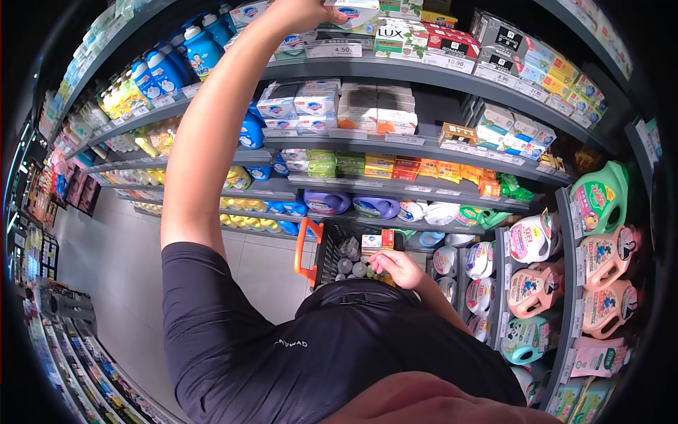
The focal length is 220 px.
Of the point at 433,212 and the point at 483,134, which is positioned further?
the point at 433,212

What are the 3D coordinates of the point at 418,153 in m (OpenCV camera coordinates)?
(0.261, -0.180, 0.639)

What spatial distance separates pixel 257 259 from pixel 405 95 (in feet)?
5.10

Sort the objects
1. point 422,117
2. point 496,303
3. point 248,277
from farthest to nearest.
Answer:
point 248,277
point 496,303
point 422,117

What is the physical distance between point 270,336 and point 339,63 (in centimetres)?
45.2

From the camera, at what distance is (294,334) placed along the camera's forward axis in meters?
0.26

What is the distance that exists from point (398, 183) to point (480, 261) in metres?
0.61

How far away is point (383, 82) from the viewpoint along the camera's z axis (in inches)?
21.37

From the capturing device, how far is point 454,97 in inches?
23.34

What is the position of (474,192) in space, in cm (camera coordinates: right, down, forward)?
(55.5, -7.2, 74.6)

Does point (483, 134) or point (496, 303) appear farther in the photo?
point (496, 303)

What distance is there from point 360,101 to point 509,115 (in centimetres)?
42.1

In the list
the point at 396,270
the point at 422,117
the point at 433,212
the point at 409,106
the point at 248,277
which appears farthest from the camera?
the point at 248,277

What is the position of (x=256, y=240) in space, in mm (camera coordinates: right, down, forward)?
(-663, 251, 1703)

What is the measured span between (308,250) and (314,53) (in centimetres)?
140.9

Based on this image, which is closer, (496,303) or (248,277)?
(496,303)

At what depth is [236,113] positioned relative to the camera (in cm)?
20.5

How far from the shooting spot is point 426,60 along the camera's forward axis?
297mm

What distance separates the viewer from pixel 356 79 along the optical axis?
1.764 ft

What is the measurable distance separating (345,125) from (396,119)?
0.13 metres

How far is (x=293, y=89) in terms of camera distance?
47.9 centimetres

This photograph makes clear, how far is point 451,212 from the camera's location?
984mm

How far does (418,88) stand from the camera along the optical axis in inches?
23.08
